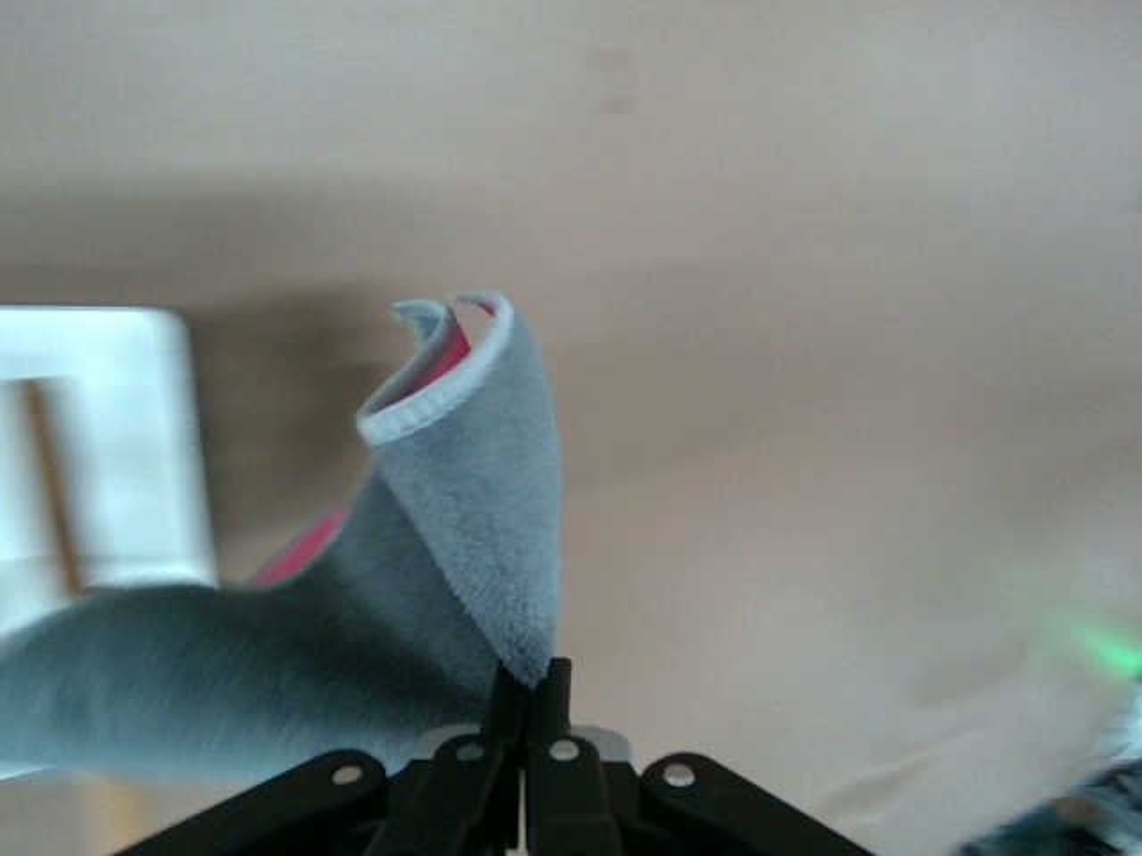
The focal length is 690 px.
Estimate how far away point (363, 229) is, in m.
0.32
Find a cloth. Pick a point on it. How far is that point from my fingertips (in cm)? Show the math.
Where the fingertips would meet: pixel (533, 697), depth: about 16.4 cm
Cloth: pixel (366, 646), depth: about 15.2 cm
Forward = object depth - fingertip depth = 15.2 - 16.4 = -1.2 cm
Right of the fingertips: about -3.6 cm
Down from the fingertips: about -1.6 cm
Straight-line distance = sqrt(forward^2 + right^2 + down^2) = sqrt((-1.2)^2 + (-3.6)^2 + (-1.6)^2) = 4.1 cm
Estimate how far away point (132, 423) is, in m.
0.30
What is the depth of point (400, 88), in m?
0.30
